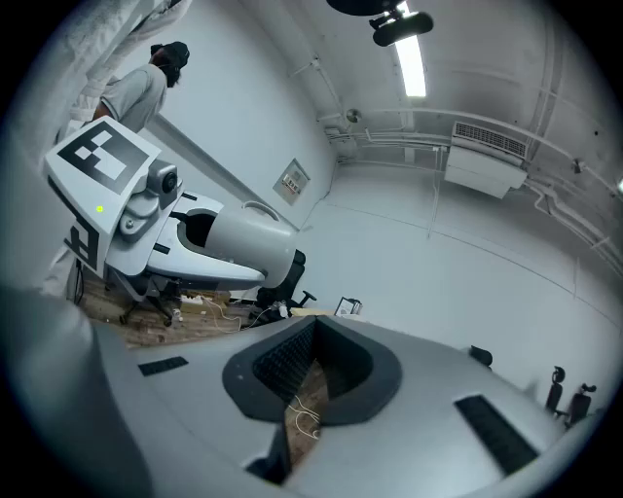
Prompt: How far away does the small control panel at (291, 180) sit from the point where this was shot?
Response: approximately 186.5cm

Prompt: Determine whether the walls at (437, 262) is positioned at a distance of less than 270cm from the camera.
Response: yes

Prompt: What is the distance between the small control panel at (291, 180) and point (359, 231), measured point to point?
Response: approximately 114.2cm

